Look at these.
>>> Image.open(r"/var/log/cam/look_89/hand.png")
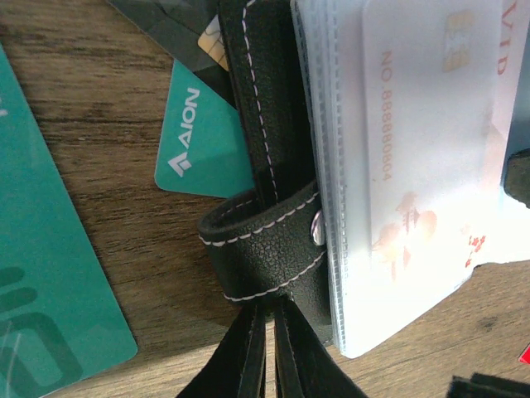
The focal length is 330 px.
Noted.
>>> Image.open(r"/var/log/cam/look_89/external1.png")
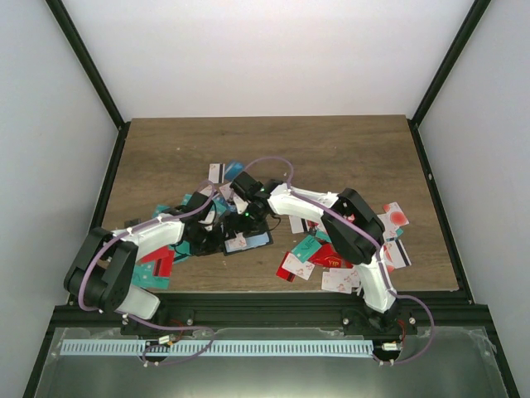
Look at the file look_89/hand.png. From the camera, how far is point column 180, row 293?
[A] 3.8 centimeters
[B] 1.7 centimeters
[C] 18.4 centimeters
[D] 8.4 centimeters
D
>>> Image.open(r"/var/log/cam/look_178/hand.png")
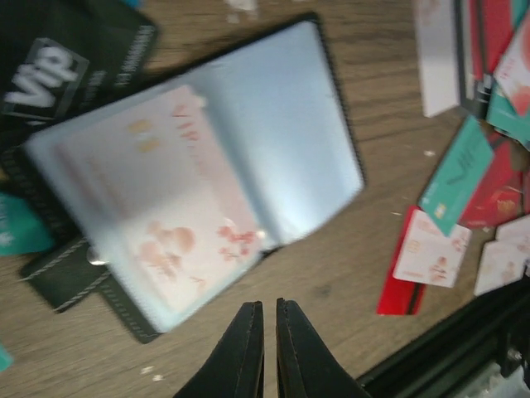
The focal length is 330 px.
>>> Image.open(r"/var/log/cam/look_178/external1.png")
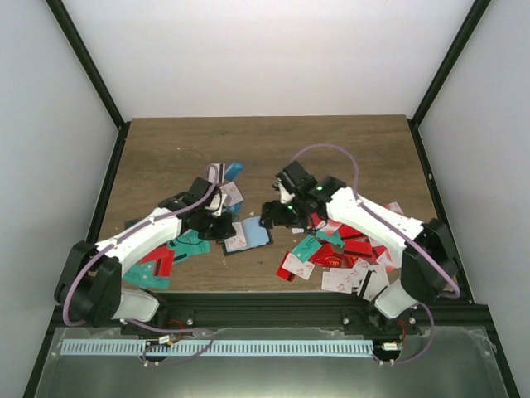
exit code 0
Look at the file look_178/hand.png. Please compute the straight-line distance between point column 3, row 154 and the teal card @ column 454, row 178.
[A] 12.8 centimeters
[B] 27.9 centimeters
B
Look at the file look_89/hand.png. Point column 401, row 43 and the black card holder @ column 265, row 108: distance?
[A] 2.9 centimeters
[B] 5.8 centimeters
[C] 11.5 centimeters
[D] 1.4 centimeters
A
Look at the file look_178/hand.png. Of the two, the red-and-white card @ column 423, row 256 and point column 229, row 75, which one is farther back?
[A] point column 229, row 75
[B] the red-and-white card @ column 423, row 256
B
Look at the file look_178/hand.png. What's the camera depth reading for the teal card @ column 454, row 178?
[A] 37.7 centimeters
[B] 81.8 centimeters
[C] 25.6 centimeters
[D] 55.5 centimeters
C
